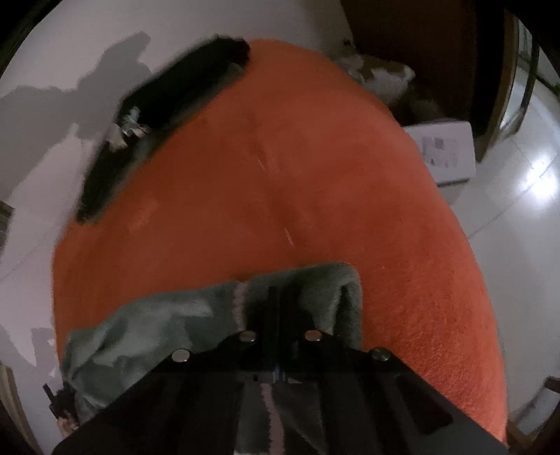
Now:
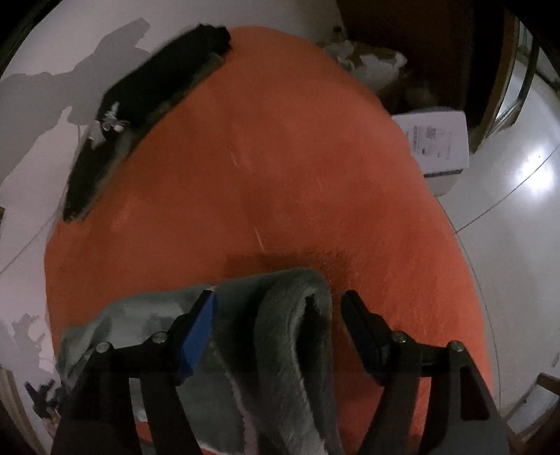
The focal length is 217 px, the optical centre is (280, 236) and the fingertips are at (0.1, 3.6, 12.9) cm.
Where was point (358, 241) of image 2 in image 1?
[379, 238]
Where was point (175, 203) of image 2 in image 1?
[199, 206]
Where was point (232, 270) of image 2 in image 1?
[260, 267]
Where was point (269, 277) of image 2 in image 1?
[302, 270]
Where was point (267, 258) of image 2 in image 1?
[295, 254]
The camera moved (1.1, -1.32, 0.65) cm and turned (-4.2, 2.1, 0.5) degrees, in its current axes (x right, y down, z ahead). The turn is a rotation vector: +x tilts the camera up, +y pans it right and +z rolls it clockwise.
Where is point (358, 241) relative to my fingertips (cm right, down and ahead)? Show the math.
In image 1: (379, 238)
Lens distortion: small
With the camera's turn undone = (379, 238) rotated by (4.2, -2.1, -0.5) degrees = (370, 221)
Shift in y = 221 - 241 = -20 px
Pixels from centre = 221 - 236 = -15 px
Depth = (focal length * move down - pixels from centre * move ahead) / shift = (217 * (-1.32) - (-15) * 0.65) / (-20) = (-286.44 - (-9.75)) / (-20) = -276.69 / (-20) = 13.8 cm
Right of the camera: about 5.2 cm
Down from the camera: about 0.3 cm
From the fingertips = (right, down, depth) - fingertips = (5.2, 0.3, 13.8) - (0.1, 3.6, 12.9) = (5.1, -3.3, 0.9) cm
Would the fingertips close on that exact spot? no
